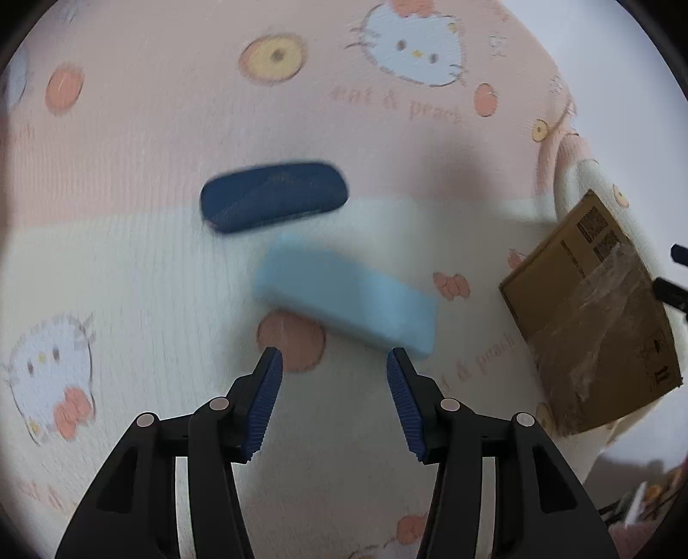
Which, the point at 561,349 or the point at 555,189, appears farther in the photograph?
the point at 555,189

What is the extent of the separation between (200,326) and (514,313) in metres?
0.372

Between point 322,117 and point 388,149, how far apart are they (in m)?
0.100

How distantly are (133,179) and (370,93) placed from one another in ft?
0.992

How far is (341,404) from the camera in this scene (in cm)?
19.9

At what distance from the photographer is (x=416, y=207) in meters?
0.359

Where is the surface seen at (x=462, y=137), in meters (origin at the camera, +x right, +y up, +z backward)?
(0.195, 0.232, -0.343)

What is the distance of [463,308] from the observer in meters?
0.293

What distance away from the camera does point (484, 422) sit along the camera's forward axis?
0.067m

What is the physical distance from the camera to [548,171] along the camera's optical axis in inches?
16.05

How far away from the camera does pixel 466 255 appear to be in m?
0.345

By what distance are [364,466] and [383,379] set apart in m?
0.080

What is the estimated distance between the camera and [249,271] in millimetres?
239

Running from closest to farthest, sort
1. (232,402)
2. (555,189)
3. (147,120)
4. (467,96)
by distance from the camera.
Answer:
(232,402)
(147,120)
(467,96)
(555,189)

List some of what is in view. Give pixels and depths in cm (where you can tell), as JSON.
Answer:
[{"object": "patterned blanket", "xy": [128, 267], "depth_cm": 20.3}, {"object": "light blue box", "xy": [348, 308]}, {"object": "cardboard box", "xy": [593, 313]}, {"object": "dark blue glasses case", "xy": [275, 196]}]

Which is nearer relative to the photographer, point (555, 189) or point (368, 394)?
point (368, 394)

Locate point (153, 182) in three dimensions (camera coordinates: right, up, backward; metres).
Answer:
(-0.216, 0.116, -0.234)

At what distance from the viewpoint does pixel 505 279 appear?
311 mm
